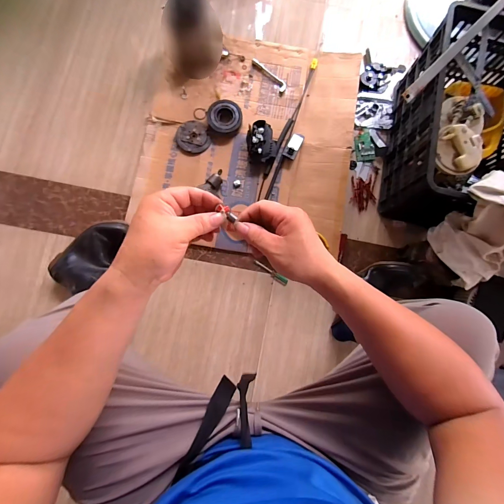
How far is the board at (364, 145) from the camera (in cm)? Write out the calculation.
Endpoints: (364, 129), (364, 162)
True span ≈ 10.5 cm
Span in pixels = 162 − 129 = 33 px
Focal length ≈ 280 px
Distance from the camera = focal length × true span ÷ span in pixels = 280 × 10.5 ÷ 33 = 89.1 cm
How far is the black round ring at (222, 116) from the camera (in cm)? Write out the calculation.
Endpoints: (224, 99), (224, 136)
True span ≈ 11.4 cm
Span in pixels = 136 − 99 = 37 px
Distance from the camera = focal length × true span ÷ span in pixels = 280 × 11.4 ÷ 37 = 86.3 cm
